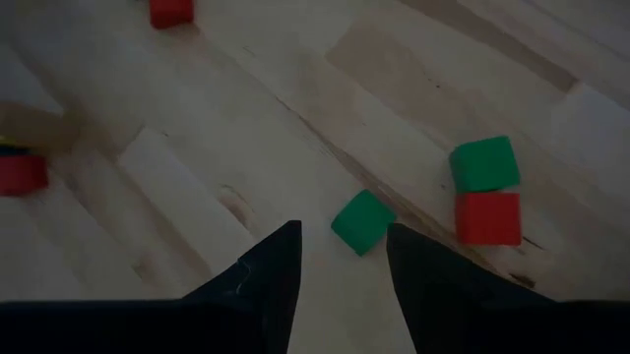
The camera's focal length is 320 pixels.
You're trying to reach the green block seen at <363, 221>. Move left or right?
Right, as far as I can tell.
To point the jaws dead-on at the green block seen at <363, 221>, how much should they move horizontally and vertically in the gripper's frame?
Move 2.0 centimeters right and 4.6 centimeters down.
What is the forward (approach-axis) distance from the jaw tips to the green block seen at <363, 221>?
Estimated 9.4 centimeters.
